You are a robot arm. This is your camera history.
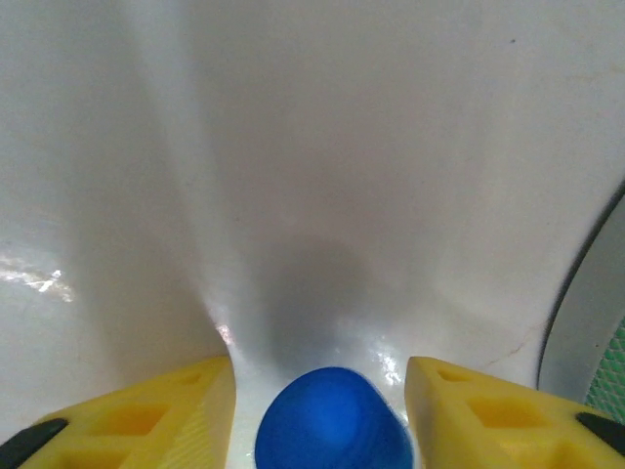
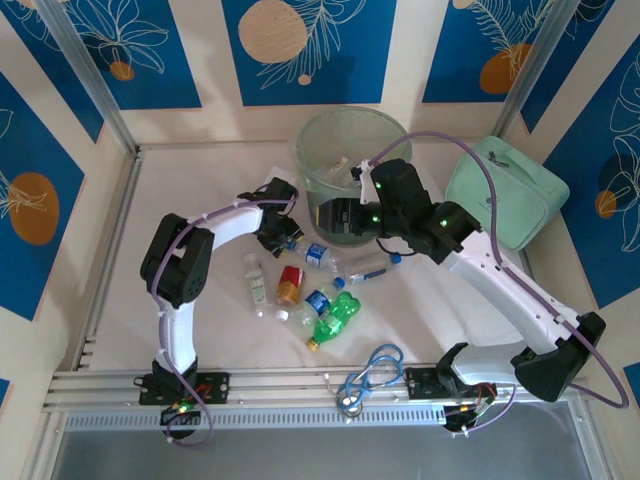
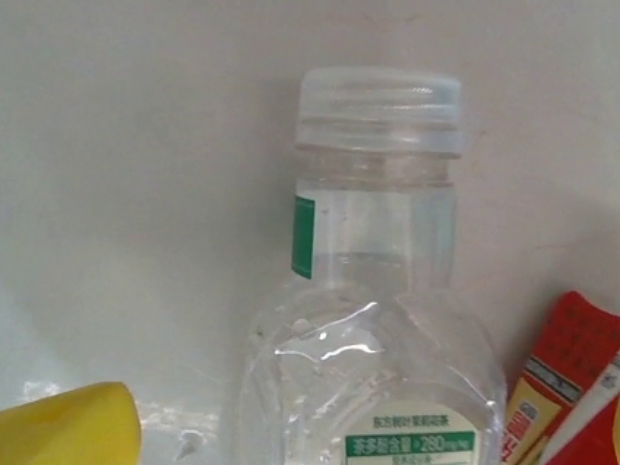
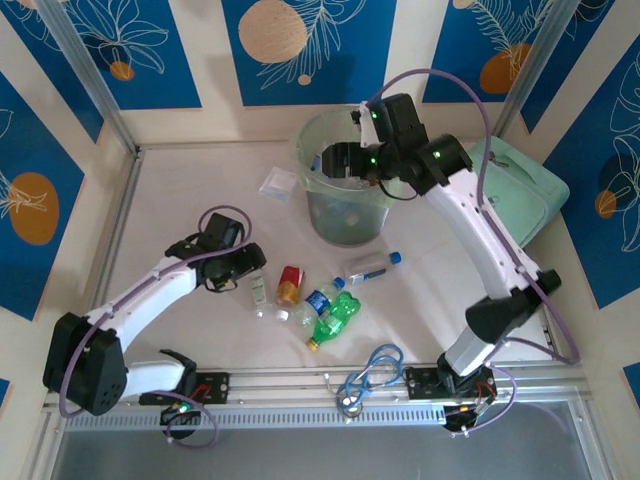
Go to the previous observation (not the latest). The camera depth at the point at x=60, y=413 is 86 millimetres.
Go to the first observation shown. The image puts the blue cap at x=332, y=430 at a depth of 72 millimetres.
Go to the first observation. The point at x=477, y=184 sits 89 millimetres from the camera.
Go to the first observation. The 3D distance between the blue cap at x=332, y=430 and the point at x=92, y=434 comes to 41 millimetres.
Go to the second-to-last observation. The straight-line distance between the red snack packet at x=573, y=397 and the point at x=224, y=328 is 100 millimetres.
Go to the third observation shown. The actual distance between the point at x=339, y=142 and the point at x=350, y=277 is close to 30 millimetres.
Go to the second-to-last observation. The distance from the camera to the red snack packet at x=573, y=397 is 157 millimetres.
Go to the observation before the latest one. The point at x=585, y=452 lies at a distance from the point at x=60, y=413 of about 131 millimetres.
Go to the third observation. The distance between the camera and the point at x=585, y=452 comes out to 151 millimetres.
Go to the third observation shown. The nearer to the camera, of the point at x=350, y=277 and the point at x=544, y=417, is the point at x=350, y=277.
